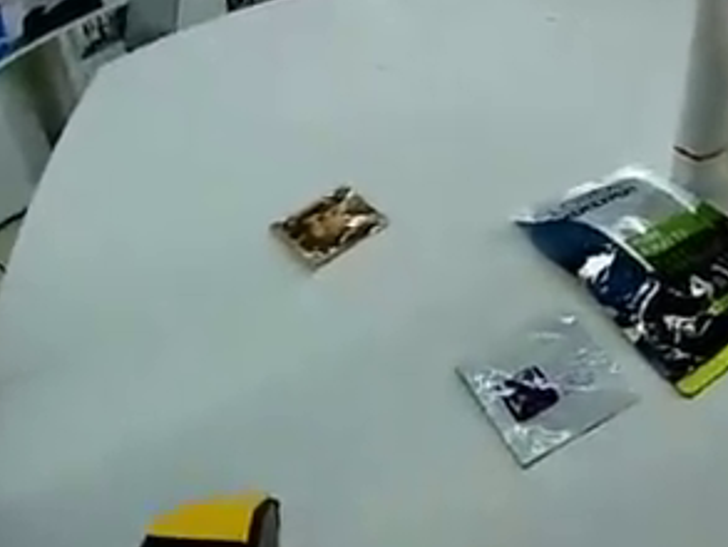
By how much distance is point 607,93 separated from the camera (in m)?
0.425

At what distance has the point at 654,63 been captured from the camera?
0.463m

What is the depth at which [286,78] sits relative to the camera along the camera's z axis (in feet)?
1.945

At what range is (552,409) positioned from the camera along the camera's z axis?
0.218 meters

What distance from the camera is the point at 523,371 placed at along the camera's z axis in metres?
0.237

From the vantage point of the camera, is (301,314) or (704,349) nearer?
(704,349)

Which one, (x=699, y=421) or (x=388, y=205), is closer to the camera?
(x=699, y=421)

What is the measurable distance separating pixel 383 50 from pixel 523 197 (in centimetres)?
35.4

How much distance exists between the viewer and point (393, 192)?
36.8 cm

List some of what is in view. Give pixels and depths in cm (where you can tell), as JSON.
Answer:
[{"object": "gold sachet", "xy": [329, 222], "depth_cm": 35.7}, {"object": "tube", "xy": [711, 53], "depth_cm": 23.1}, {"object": "small clear sachet", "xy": [545, 386]}]

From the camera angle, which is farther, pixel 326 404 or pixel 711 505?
pixel 326 404

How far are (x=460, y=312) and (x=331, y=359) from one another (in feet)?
0.239

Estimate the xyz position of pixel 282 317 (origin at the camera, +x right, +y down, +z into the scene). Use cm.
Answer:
(-4.8, 2.5, 30.3)

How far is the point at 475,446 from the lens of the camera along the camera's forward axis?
0.217 meters

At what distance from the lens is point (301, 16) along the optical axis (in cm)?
82.3

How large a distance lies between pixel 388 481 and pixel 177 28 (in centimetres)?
195.9

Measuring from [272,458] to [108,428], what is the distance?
114mm

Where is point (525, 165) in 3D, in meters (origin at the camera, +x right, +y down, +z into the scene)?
(0.114, -0.079, 0.361)
